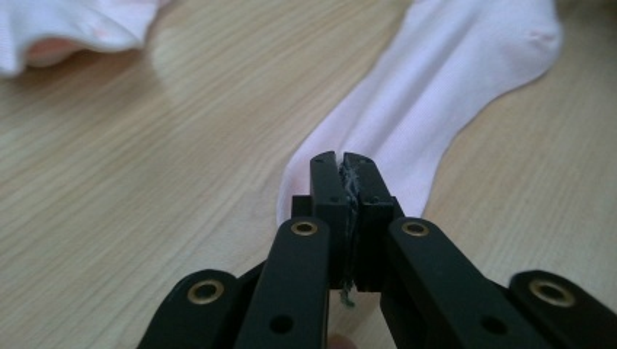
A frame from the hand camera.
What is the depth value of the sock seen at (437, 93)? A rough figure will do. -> About 15 centimeters.
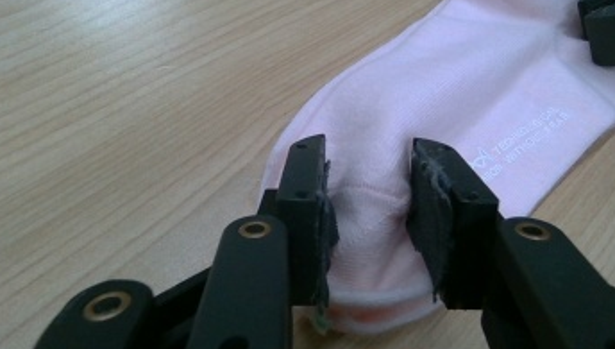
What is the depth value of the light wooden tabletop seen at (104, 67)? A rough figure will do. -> About 13 centimeters.
